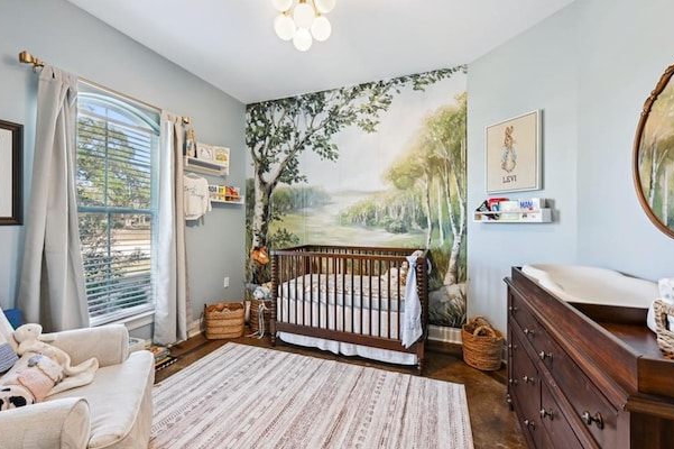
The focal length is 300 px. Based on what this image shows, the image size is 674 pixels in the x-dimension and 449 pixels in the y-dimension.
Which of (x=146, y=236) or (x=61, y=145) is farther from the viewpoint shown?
(x=146, y=236)

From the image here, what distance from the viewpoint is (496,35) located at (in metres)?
2.37

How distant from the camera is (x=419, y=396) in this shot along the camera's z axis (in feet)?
6.68

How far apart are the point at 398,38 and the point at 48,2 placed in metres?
2.42

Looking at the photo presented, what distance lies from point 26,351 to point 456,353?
2.94 metres

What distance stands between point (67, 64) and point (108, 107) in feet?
1.18

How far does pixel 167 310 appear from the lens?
2.61 metres

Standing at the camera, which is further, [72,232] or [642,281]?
[72,232]

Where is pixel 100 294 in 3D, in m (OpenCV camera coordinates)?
(-1.85, 0.55, 2.28)

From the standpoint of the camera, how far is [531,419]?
1.41 meters

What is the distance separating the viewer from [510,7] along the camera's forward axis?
2059 mm

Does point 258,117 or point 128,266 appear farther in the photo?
point 258,117

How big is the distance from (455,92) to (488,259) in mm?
1594

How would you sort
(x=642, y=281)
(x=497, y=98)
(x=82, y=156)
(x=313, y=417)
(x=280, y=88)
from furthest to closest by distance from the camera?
1. (x=280, y=88)
2. (x=497, y=98)
3. (x=82, y=156)
4. (x=313, y=417)
5. (x=642, y=281)

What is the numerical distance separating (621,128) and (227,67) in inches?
119

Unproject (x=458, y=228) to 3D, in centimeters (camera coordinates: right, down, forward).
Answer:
(116, 4, 289)

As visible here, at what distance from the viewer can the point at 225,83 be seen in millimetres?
3188

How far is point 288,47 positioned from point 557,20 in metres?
2.01

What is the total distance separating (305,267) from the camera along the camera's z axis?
296cm

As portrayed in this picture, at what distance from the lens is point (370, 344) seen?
8.17 ft

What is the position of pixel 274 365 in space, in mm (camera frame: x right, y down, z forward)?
(-518, 1151, 2437)

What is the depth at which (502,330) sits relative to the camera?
2504 mm

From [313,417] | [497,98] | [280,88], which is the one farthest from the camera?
[280,88]
